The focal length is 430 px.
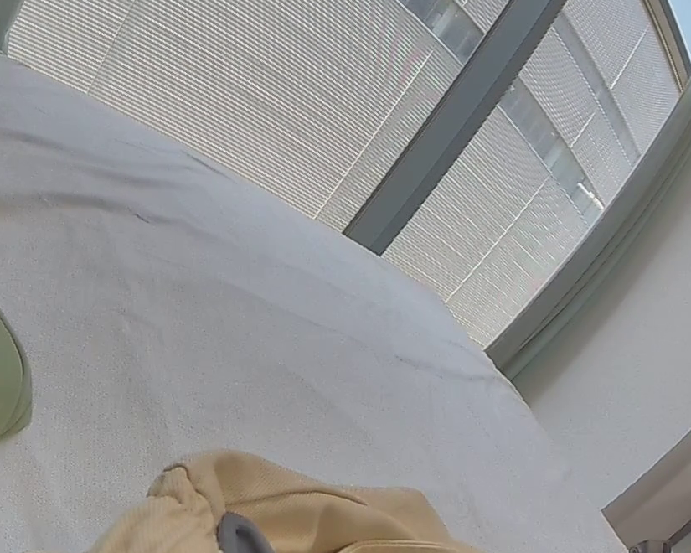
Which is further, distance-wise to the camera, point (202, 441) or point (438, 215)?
point (438, 215)

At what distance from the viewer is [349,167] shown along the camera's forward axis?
151.8 centimetres

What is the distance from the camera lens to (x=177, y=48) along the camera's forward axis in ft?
3.381

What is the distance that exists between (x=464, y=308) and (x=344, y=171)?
878 mm

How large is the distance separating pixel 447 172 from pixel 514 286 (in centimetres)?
77.2

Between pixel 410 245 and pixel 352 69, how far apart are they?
2.166ft

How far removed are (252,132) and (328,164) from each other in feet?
0.979

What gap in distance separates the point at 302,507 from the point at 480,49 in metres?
1.677

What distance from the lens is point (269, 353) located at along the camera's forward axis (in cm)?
46.9

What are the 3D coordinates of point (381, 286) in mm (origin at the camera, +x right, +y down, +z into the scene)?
(94, 24, 1167)

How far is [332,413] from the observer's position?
0.460m

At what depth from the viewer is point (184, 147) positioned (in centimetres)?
104.2

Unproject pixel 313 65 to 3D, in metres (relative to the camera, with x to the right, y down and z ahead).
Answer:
(-0.068, -0.629, 1.251)

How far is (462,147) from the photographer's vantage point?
4.904 feet

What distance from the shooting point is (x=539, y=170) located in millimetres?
1765

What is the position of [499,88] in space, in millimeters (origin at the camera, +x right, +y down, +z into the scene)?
(538, -613, 1432)

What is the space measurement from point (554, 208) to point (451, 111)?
739mm

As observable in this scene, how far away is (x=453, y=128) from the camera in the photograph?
4.820 ft

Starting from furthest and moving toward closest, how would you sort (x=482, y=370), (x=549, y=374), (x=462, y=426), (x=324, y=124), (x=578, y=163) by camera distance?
(x=549, y=374)
(x=578, y=163)
(x=324, y=124)
(x=482, y=370)
(x=462, y=426)

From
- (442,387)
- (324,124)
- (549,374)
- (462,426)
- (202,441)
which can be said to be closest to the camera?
(202,441)

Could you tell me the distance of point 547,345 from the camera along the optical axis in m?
2.094

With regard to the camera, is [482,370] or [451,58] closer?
[482,370]

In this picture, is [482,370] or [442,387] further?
[482,370]
